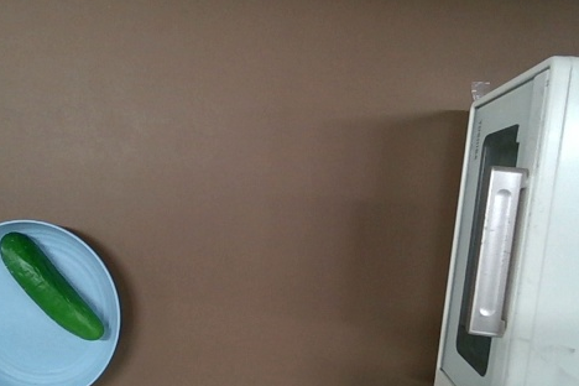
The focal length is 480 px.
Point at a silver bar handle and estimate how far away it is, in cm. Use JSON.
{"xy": [486, 313], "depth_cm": 37.6}
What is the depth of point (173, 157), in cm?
56.9
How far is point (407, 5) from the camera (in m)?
0.539
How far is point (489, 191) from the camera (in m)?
0.367
